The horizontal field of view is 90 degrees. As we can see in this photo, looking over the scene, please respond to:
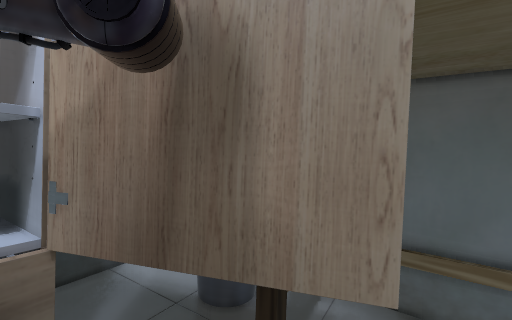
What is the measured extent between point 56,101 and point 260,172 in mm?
402

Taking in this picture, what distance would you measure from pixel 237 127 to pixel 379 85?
20.1 cm

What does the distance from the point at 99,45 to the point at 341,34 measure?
288 millimetres

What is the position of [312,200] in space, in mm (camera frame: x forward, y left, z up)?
(359, -79, -56)

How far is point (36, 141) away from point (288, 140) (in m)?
0.499

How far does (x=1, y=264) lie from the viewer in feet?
1.424

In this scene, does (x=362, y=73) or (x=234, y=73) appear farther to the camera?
(x=234, y=73)

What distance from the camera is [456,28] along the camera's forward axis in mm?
473

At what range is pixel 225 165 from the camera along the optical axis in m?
0.390

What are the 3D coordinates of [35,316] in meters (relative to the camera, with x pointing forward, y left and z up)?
(0.477, 0.409, -0.290)

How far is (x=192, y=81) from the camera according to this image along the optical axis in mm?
401

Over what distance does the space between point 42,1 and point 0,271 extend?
0.462 m

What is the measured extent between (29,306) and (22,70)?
1.545 ft

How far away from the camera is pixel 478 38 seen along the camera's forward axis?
1.666 ft

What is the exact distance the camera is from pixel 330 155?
1.154 feet

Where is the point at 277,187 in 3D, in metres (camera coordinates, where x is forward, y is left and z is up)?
(0.371, -0.031, -0.040)

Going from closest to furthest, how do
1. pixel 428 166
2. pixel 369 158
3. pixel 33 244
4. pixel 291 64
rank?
1. pixel 369 158
2. pixel 291 64
3. pixel 33 244
4. pixel 428 166

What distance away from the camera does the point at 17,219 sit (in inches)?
22.24

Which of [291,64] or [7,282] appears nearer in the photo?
[291,64]

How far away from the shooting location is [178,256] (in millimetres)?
413

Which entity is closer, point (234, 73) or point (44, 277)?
point (234, 73)

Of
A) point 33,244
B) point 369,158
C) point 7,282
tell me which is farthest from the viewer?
point 33,244

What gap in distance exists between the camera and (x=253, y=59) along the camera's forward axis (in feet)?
1.235
